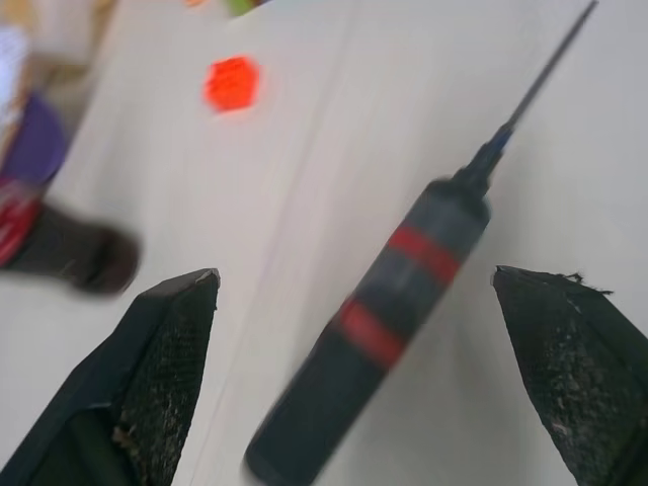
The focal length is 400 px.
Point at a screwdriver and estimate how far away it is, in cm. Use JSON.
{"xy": [368, 334], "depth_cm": 14.0}
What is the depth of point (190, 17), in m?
0.37
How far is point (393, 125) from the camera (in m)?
0.23
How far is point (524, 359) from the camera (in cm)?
8.7
